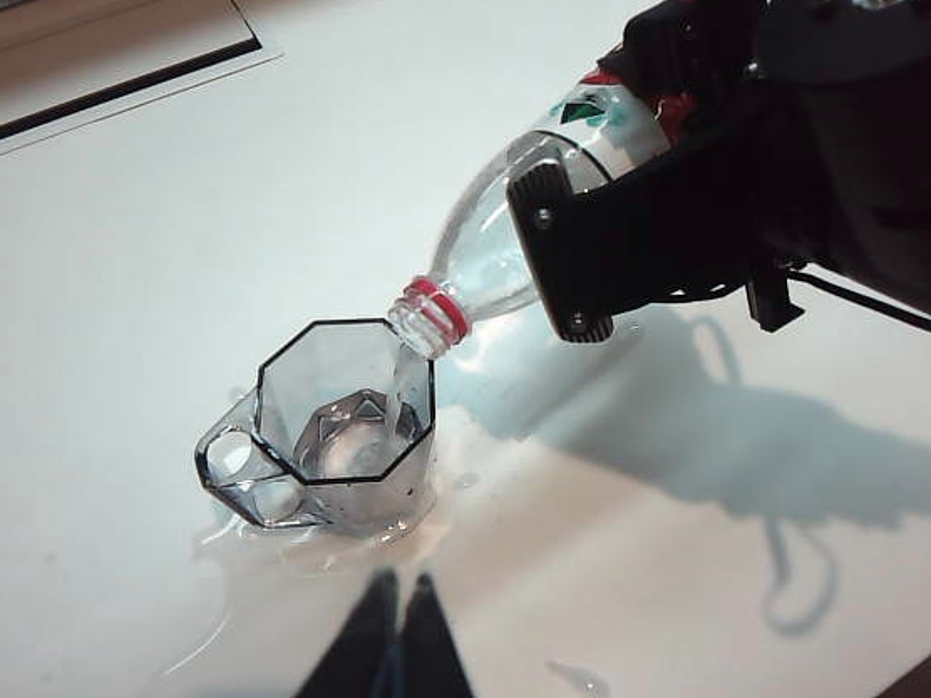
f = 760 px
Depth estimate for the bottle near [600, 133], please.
0.273 m
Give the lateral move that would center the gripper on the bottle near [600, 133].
0.051 m right
